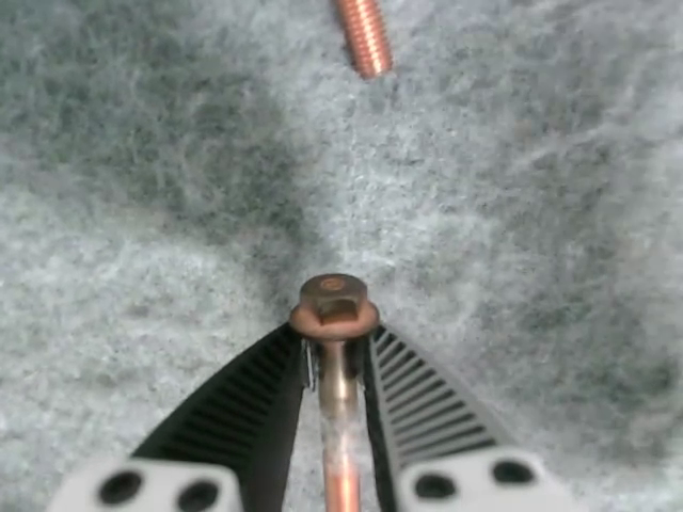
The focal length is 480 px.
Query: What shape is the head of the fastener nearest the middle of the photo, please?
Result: It is hexagonal, with a round flange at its base.
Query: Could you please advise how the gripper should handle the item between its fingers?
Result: Keep a steady, moderate grip just beneath the flanged head so that it doesn't slip or twist.
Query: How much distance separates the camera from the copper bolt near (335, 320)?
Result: 11.4 cm
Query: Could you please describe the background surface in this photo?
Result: It is a mottled grey and whitish surface with a soft, fibrous look.
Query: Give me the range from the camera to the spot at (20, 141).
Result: 12.8 cm
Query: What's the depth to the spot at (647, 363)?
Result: 15.1 cm
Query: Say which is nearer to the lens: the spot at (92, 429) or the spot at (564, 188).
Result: the spot at (564, 188)
